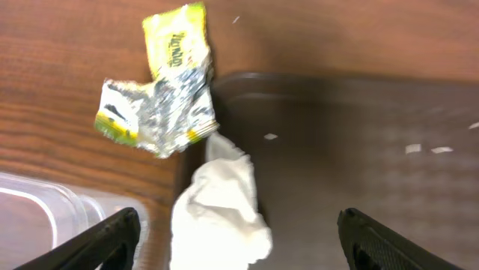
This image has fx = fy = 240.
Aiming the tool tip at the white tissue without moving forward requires 1.2 centimetres left and 6.0 centimetres down.
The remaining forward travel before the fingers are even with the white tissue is 4.2 centimetres.
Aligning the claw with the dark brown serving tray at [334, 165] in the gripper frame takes 7.0 centimetres right and 2.6 centimetres down.
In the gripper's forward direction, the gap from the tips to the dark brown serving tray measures 8.1 centimetres.
